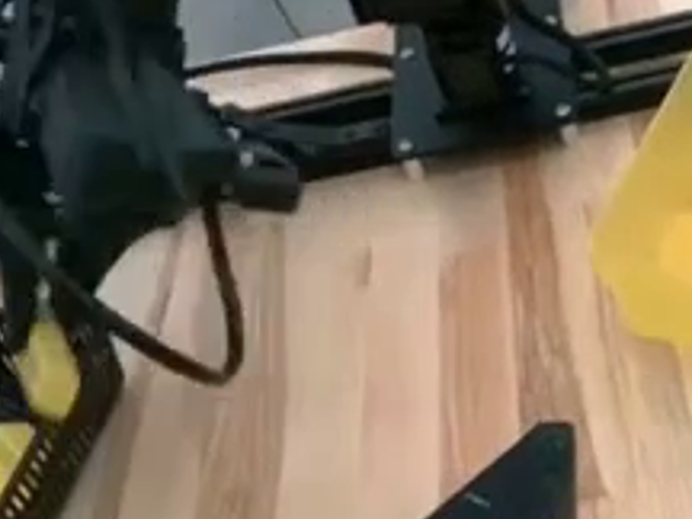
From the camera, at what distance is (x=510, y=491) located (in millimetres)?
85

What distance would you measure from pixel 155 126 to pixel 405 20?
0.953ft

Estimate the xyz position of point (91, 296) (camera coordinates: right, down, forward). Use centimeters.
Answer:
(-10.0, 1.6, 45.8)

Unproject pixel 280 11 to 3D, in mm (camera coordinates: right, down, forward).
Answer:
(-133, -564, 2472)

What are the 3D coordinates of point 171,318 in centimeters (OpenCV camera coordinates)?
(-10.4, 3.8, 69.2)

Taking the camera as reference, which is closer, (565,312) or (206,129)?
(206,129)

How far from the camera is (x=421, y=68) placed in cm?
74.6

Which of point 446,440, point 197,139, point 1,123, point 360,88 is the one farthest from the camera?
point 360,88

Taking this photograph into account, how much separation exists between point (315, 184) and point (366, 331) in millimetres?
152

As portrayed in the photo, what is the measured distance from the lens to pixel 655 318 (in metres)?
0.53

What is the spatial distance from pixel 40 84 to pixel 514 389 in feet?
0.91

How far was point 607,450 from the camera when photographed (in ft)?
1.66

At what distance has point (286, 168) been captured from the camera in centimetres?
47.2

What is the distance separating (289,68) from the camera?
2.767 ft

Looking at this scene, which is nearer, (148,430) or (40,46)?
(40,46)

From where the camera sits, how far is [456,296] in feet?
2.03

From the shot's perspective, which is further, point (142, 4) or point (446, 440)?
point (446, 440)

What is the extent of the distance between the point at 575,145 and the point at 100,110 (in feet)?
1.18

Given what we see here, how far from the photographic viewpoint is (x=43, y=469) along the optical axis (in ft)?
1.97

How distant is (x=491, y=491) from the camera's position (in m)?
0.09

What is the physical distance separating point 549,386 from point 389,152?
23.5 centimetres

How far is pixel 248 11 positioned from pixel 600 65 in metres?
1.92

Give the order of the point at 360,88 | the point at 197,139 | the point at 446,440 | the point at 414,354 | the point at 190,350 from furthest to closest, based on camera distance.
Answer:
the point at 360,88, the point at 190,350, the point at 414,354, the point at 446,440, the point at 197,139
